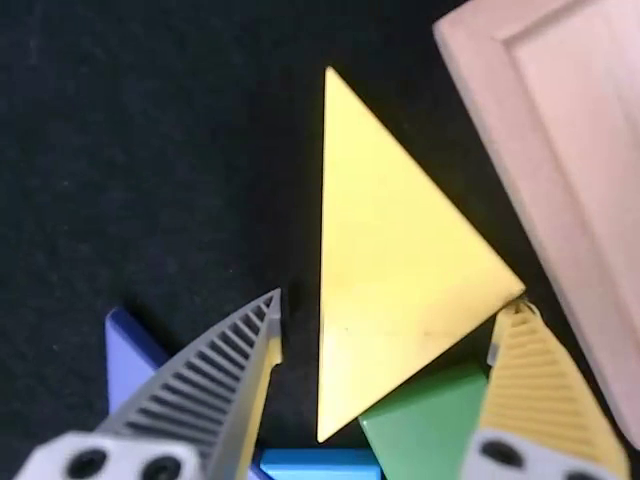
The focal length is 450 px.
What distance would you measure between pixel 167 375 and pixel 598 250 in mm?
96

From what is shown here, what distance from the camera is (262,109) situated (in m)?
0.107

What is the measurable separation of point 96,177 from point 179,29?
0.138ft

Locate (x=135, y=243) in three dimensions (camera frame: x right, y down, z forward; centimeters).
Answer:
(-4.6, 0.2, 12.0)

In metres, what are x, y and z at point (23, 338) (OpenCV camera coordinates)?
(-0.082, 0.030, 0.131)

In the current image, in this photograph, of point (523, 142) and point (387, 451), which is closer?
point (523, 142)

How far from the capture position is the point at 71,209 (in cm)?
11.9

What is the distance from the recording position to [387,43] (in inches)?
3.96

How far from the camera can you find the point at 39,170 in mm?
117

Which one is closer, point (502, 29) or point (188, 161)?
point (502, 29)

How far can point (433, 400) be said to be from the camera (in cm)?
11.0

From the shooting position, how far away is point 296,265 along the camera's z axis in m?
0.118

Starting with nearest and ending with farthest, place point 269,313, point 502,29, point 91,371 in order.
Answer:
point 502,29 < point 269,313 < point 91,371

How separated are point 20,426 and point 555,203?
0.161 m

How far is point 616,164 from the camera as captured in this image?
96 millimetres

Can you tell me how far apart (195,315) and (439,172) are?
0.242ft

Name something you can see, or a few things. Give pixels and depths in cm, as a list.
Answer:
- counter [150, 150]: 11.3 cm
- tray [560, 150]: 9.5 cm

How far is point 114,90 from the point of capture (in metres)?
0.109
